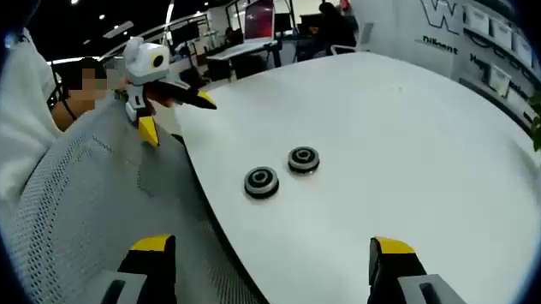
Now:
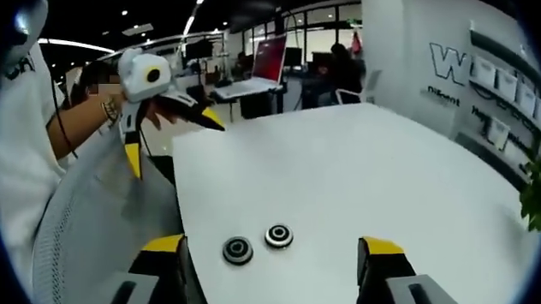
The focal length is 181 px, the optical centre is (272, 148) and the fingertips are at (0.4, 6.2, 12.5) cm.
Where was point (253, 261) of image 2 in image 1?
[279, 190]
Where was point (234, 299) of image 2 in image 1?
[264, 238]
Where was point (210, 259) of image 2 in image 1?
[230, 197]
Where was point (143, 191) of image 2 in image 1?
[158, 154]
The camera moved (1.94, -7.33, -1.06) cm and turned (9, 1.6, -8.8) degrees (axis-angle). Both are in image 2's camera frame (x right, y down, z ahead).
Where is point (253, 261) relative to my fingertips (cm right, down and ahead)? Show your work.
Same point in image 1: (279, 190)
Lens distortion: too large to triangulate
Estimated depth ≈ 22.5 cm
Right of the camera ≈ -2.8 cm
Down from the camera ≈ 16.2 cm
From the fingertips = (right, down, depth) − fingertips = (-2.8, 16.2, 22.5) − (0.4, 6.2, 12.5) = (-3.2, 10.0, 10.0) cm
Would closing now pinch that exact spot? no
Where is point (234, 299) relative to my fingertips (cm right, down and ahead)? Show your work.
Same point in image 1: (264, 238)
Lens distortion: too large to triangulate
Estimated depth ≈ 16.9 cm
Right of the camera ≈ -4.9 cm
Down from the camera ≈ 19.3 cm
From the fingertips = (right, down, depth) − fingertips = (-4.9, 19.3, 16.9) − (0.4, 6.2, 12.5) = (-5.3, 13.1, 4.4) cm
Would closing now pinch that exact spot? no
